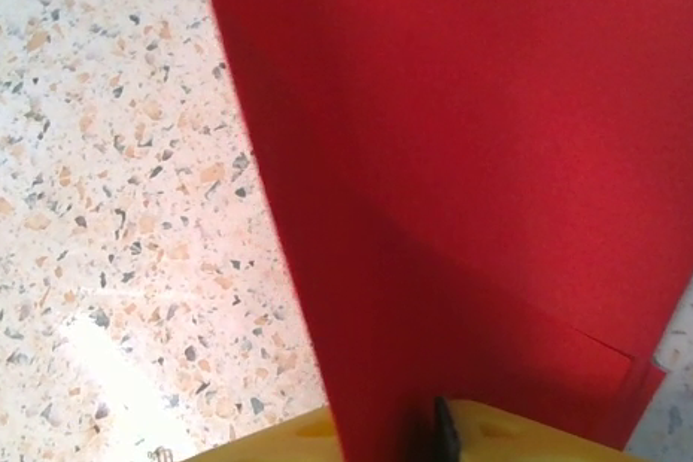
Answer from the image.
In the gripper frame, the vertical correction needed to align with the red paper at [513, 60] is 4.9 cm up.
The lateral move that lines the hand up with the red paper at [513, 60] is 2.1 cm to the right.
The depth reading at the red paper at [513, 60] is 11.2 cm.
